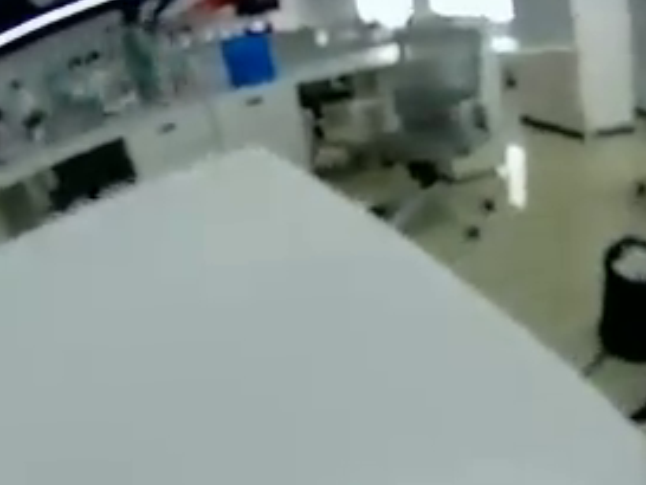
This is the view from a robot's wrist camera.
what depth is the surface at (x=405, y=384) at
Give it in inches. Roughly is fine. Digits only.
12

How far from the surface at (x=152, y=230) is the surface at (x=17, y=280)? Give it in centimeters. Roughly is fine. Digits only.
23

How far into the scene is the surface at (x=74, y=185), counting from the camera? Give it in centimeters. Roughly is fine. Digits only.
300

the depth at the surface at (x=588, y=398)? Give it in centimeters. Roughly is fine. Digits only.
26

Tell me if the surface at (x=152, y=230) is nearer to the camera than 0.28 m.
No.

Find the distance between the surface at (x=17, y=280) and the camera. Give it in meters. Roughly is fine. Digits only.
0.65

